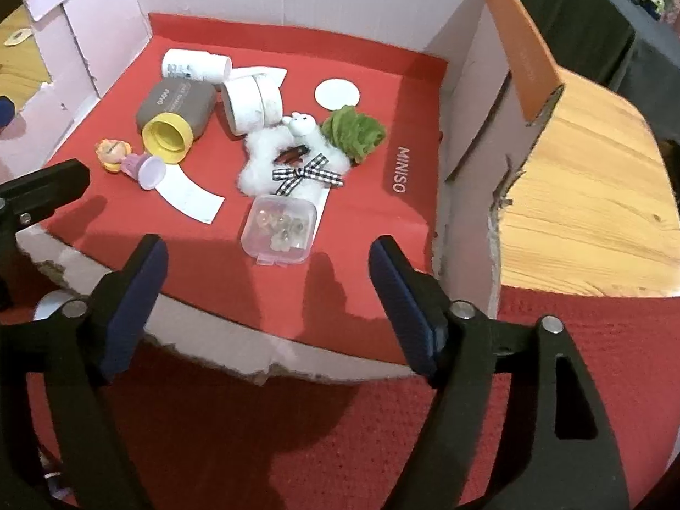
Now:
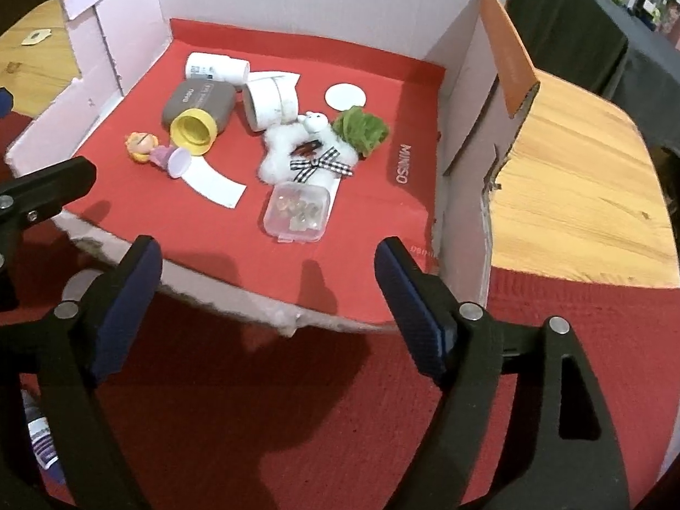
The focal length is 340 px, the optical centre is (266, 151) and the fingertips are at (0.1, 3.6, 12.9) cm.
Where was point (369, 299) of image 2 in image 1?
[358, 330]
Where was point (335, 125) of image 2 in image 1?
[324, 127]
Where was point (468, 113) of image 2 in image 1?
[475, 112]
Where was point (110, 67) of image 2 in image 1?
[83, 68]
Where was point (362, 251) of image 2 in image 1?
[353, 273]
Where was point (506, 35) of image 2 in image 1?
[518, 26]
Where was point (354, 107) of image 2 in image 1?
[345, 107]
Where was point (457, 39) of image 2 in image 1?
[460, 29]
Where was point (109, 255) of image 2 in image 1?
[69, 281]
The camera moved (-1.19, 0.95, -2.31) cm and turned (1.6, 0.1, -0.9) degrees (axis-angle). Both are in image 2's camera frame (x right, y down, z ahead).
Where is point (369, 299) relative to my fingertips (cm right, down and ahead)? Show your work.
In image 1: (358, 330)
Lens distortion: too large to triangulate
Estimated depth: about 15.7 cm
Right of the camera: about 5.3 cm
Down from the camera: about 7.6 cm
From the fingertips = (right, down, depth) - fingertips = (5.3, 7.6, 15.7) - (0.1, 3.6, 12.9) = (5.2, 4.0, 2.8) cm
Between the fingers? no
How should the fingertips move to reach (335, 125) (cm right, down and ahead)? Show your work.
In image 1: (324, 127)
Lens distortion: too large to triangulate
Estimated depth: about 22.2 cm
Right of the camera = (x - centre x) * depth / focal length = (335 - 266) * 22.2 / 340 = 4.5 cm
Down from the camera = (y - centre y) * depth / focal length = (125 - 151) * 22.2 / 340 = -1.7 cm
From the fingertips = (right, down, depth) - fingertips = (4.5, -1.7, 22.2) - (0.1, 3.6, 12.9) = (4.4, -5.3, 9.3) cm
Between the fingers? no
